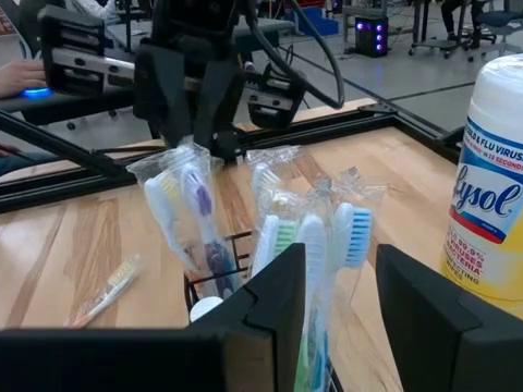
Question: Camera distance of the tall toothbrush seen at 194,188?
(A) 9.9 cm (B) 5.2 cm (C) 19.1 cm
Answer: C

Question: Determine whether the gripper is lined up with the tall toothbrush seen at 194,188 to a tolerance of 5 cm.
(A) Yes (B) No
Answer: B

